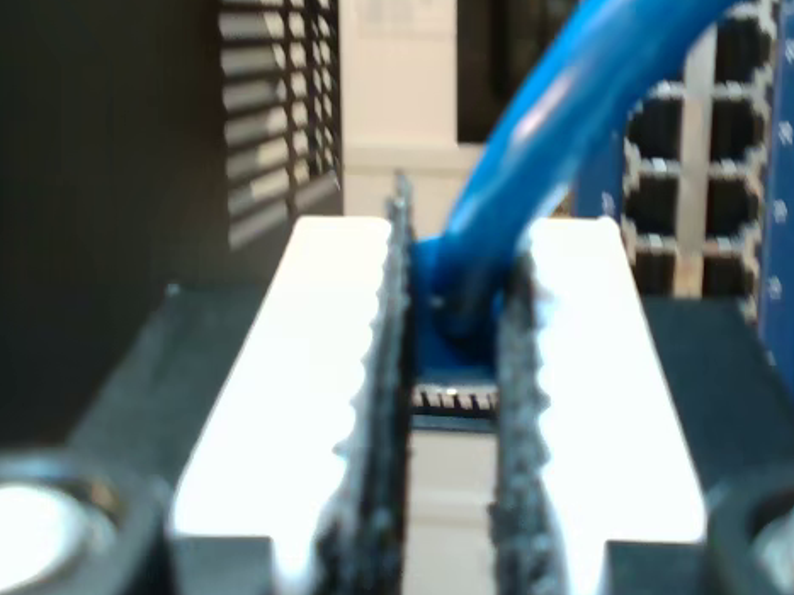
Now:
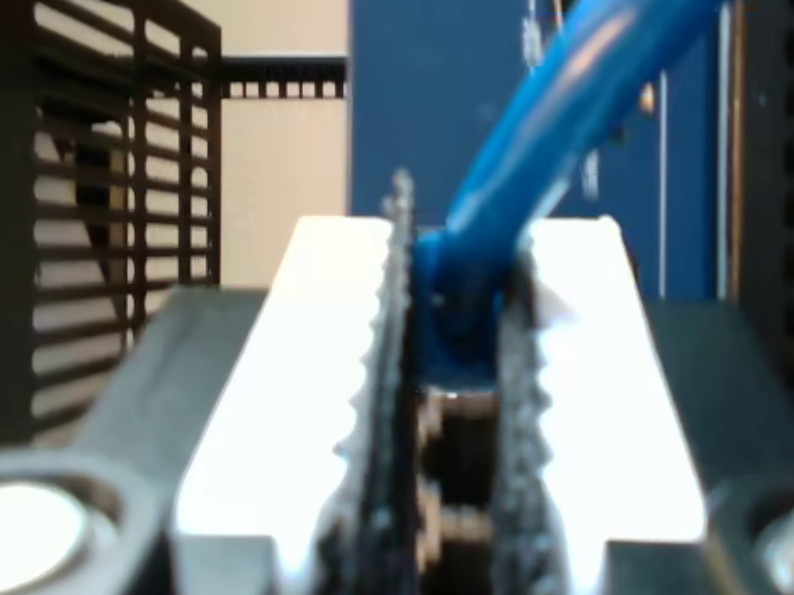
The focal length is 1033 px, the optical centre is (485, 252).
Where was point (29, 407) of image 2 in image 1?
[225, 129]
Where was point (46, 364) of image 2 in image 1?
[233, 95]
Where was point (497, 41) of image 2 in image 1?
out of view
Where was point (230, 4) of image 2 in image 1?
out of view
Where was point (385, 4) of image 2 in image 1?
out of view
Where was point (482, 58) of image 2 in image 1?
out of view
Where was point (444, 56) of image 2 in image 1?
out of view
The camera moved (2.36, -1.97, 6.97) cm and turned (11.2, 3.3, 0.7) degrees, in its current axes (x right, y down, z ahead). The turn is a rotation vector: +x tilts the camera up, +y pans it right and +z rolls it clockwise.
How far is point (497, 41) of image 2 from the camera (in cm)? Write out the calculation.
Match in image 1: out of view, so can't triangulate
Depth by eye ~ 12.7 cm
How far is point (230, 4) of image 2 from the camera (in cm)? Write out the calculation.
Match in image 1: out of view, so can't triangulate
Depth by eye ~ 156.7 cm
